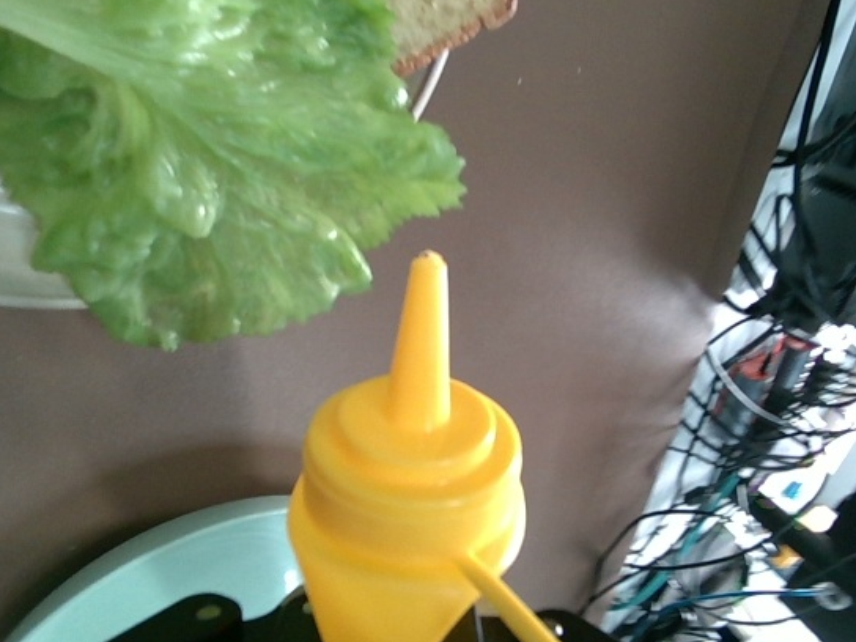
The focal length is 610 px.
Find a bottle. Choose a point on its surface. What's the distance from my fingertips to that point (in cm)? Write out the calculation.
Where the fingertips would meet: pixel (413, 562), depth ~ 16.4 cm
Bottle: pixel (406, 488), depth ~ 9.9 cm
Ahead = object depth - fingertip depth = 9.9 - 16.4 = -6.5 cm
Right of the fingertips ~ 0.3 cm
Down from the fingertips ~ -3.6 cm
Distance = sqrt(ahead**2 + right**2 + down**2) = sqrt((-6.5)**2 + 0.3**2 + (-3.6)**2) = 7.4 cm
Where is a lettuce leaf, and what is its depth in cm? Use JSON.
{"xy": [206, 137], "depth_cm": 14.9}
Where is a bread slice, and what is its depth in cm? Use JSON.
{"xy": [444, 0], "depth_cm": 17.0}
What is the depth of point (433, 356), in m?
0.104
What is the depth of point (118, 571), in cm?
23.3
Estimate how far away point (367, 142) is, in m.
0.161
